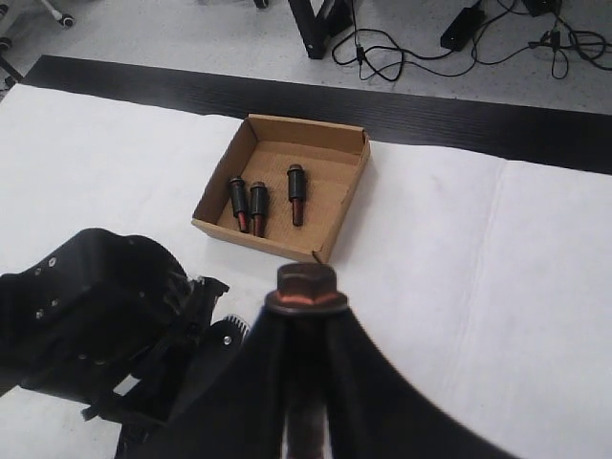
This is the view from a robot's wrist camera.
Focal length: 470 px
Question: Distance of the black strip near (x=459, y=119) from camera < 40 centimetres? Answer yes or no.
Answer: No.

Question: In this picture, how far from the camera is the surface at (x=313, y=255) (centimeters)?
Answer: 45 centimetres.

Question: At what distance from the camera does the cardboard box near (x=344, y=205) appear (centimeters)?
Answer: 49 centimetres.

Question: how far away is the surface at (x=163, y=69) from the camera in this shot
Use centimeters.
Answer: 74 centimetres.

Question: Tell me whether the surface at (x=109, y=345) is closer to the camera than the surface at (x=382, y=322). Answer yes or no.
Answer: Yes.

Question: Camera distance of the surface at (x=333, y=166) (centimeters)?
Answer: 54 centimetres.

Question: Determine whether the surface at (x=327, y=224) or the surface at (x=561, y=98) is closer to the camera.
Answer: The surface at (x=327, y=224).

